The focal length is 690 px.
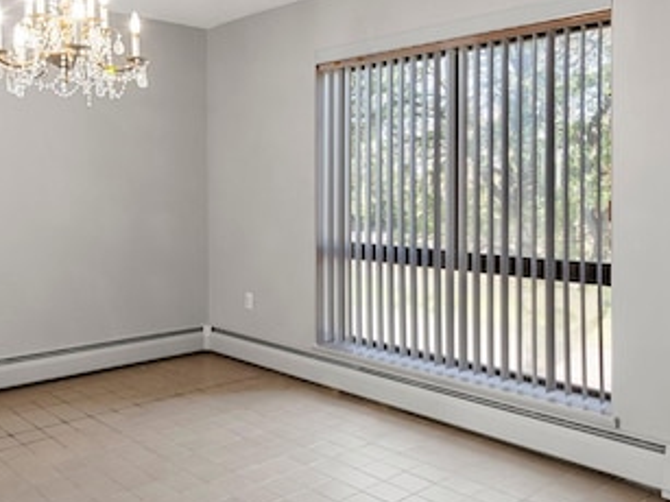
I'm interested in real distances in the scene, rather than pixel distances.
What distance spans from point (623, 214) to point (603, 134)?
40 centimetres

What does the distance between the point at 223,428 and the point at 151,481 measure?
2.52 ft

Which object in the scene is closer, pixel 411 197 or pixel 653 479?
pixel 653 479

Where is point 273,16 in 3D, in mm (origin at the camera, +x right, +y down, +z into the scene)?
(-457, -1715, 4930)

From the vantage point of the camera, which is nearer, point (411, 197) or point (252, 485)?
point (252, 485)

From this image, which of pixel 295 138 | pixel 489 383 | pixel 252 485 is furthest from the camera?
pixel 295 138

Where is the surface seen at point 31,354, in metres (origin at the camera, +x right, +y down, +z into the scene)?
(-2.09, 0.72, 4.48)

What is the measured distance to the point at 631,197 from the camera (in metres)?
3.43

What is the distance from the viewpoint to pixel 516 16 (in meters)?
3.71

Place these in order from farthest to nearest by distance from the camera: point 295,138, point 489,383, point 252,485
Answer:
point 295,138
point 489,383
point 252,485

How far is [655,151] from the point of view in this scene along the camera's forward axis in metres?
3.36

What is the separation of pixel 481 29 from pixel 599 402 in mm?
1993

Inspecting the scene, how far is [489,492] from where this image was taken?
10.8ft

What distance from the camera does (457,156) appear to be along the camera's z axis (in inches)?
159

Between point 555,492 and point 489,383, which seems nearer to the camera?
point 555,492

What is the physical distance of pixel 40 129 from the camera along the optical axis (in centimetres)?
442

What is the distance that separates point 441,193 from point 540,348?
987 millimetres

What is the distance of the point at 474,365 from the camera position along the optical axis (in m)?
4.10

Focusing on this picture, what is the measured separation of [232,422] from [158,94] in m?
2.58

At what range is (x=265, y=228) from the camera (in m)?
5.13

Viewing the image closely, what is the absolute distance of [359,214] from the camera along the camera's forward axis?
15.1 ft

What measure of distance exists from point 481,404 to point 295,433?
1016 mm

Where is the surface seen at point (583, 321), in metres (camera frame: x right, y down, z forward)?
(1.18, 0.34, 3.69)
